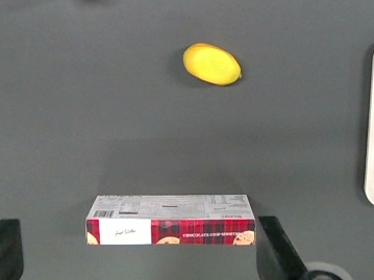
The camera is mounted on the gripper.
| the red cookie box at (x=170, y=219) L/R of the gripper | right |
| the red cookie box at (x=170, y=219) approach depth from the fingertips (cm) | 36.1 |
